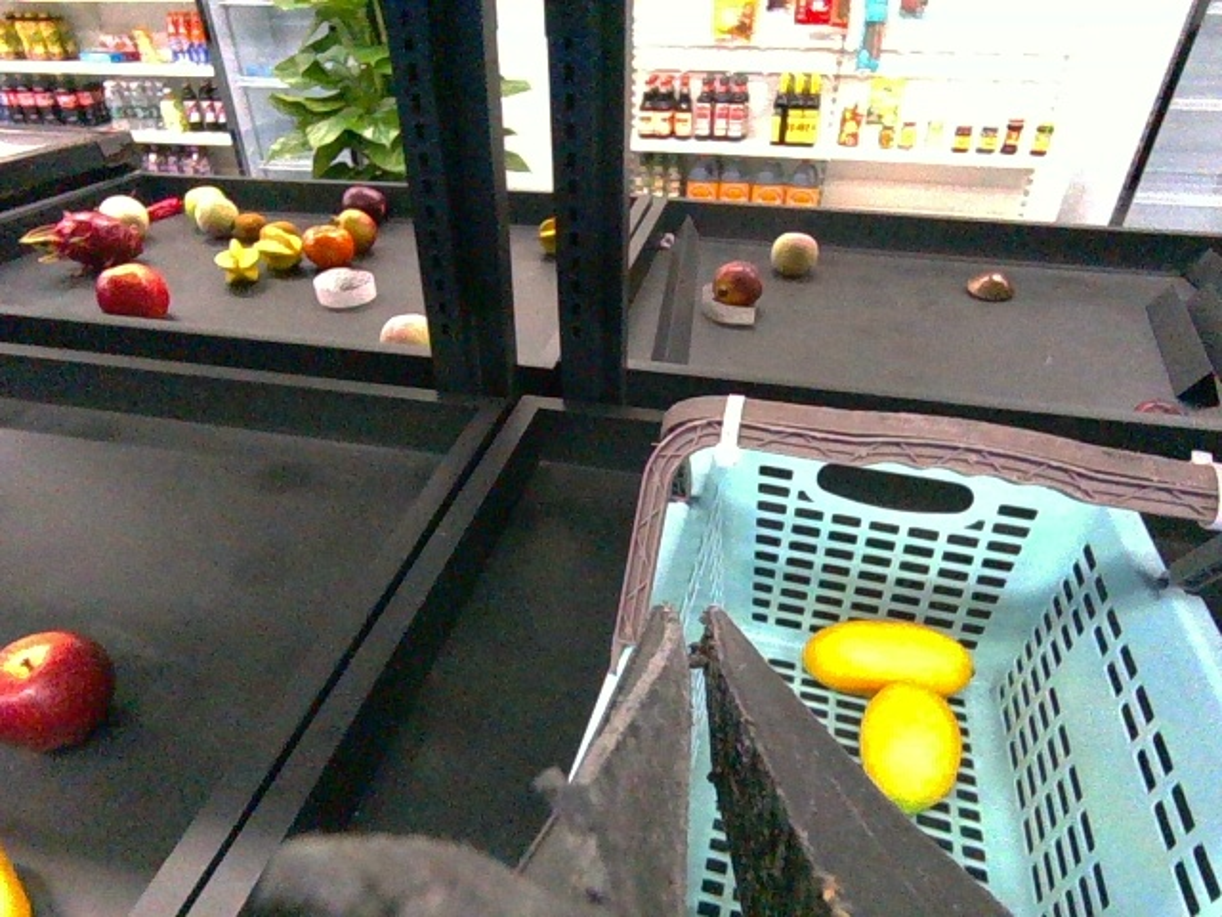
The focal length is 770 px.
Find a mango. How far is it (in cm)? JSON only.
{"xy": [888, 656], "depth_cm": 53.9}
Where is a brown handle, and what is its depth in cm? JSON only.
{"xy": [917, 446], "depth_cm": 33.5}
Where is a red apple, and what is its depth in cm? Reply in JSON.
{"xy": [52, 688], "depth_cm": 52.7}
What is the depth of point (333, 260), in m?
1.361
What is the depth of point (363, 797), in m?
0.515
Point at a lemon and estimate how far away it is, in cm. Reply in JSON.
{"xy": [911, 744], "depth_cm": 47.5}
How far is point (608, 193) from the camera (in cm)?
73.8
